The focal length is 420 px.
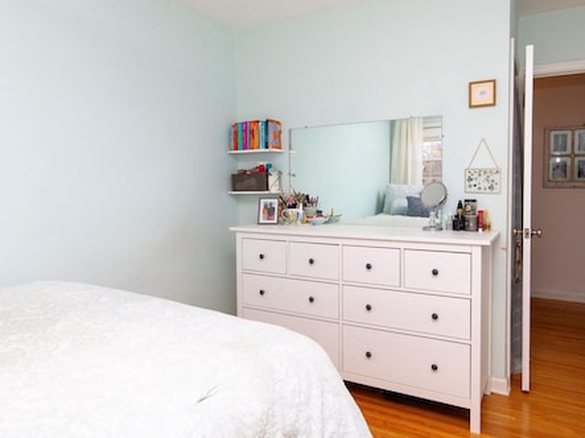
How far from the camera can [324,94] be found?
2.87 meters

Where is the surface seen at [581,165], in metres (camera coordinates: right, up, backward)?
(2.94, 0.54, -4.04)

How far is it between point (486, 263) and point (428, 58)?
126cm

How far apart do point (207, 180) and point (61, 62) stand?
1.14 metres

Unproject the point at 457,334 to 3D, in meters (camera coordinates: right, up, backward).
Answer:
(0.79, -0.55, -1.98)

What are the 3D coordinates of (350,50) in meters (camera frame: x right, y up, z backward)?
(0.39, 1.12, -2.73)

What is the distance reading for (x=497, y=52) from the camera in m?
2.26

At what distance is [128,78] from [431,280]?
2013 mm

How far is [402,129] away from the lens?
257 cm

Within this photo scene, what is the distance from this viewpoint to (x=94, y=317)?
1.33 meters

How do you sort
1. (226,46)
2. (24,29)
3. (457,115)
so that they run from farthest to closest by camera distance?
(226,46)
(457,115)
(24,29)

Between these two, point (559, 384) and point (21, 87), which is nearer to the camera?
point (21, 87)

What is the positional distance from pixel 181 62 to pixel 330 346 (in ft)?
6.64

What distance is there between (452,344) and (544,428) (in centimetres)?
62

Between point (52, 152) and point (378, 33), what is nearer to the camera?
point (52, 152)

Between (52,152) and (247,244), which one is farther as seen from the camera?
(247,244)

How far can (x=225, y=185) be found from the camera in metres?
3.18

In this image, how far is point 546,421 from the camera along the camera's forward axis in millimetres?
2067

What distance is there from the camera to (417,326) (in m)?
2.09

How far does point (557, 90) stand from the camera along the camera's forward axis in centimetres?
411

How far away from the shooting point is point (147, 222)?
262cm

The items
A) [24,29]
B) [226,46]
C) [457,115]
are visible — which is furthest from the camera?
[226,46]

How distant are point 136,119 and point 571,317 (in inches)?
153
